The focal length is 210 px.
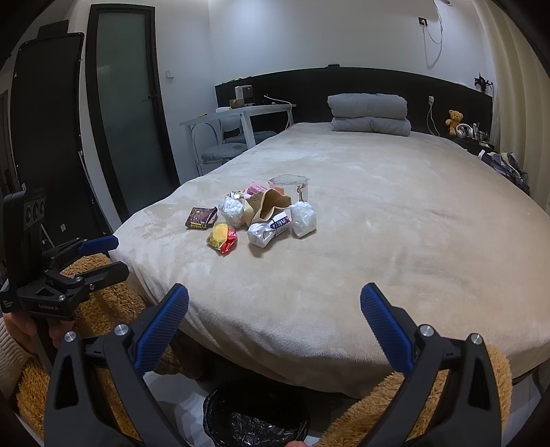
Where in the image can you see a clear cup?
(289, 183)

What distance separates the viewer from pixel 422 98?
4.173 feet

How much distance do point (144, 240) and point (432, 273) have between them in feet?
1.737

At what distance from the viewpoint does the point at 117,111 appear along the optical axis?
3.495 ft

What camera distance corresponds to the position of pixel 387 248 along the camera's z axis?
0.977 feet

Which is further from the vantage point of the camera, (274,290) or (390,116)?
(390,116)

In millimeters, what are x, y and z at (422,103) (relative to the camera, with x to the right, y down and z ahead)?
(1364, -1134, 1296)

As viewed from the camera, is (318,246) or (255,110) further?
(255,110)

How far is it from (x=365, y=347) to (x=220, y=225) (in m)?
0.299

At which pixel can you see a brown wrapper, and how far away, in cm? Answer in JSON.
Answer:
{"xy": [201, 217], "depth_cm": 40.7}

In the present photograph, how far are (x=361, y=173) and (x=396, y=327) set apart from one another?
1.858ft

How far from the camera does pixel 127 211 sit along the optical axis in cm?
136.3

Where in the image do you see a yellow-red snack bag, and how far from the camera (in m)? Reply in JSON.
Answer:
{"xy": [222, 238], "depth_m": 0.345}

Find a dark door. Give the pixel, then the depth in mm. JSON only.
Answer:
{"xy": [127, 103], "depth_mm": 1124}

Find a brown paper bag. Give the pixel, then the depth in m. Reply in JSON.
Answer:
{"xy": [268, 205], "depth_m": 0.341}

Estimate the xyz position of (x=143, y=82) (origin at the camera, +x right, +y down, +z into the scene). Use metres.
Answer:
(-1.056, -1.199, 1.173)

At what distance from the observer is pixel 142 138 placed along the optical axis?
1.353 meters

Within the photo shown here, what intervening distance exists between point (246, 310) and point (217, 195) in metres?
0.358

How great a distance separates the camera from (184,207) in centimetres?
50.6

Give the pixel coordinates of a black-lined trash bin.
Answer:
(256,416)

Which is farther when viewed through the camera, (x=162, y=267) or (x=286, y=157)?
(x=286, y=157)

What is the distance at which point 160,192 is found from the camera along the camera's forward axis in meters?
1.651

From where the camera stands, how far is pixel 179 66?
1432mm
